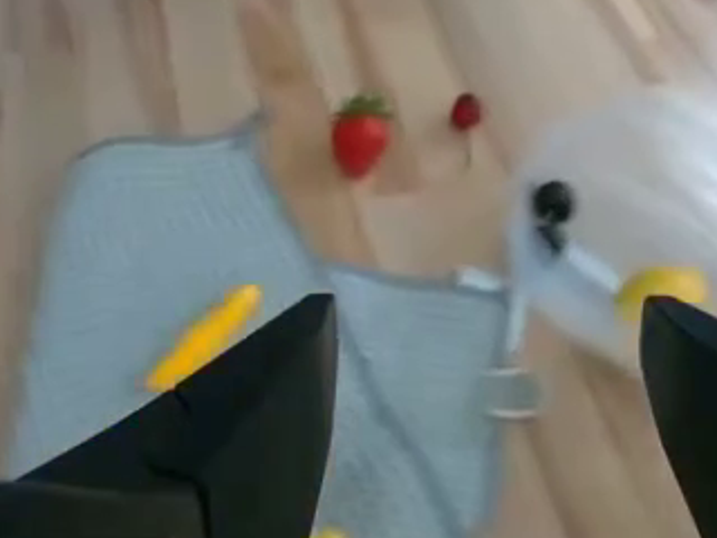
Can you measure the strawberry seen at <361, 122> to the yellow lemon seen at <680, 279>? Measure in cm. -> 18.8 cm
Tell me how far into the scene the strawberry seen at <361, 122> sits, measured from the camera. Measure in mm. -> 406 mm
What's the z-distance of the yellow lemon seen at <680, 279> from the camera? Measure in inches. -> 14.5 in
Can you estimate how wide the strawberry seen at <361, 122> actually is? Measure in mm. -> 31 mm
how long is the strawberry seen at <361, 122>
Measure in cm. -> 4.5 cm
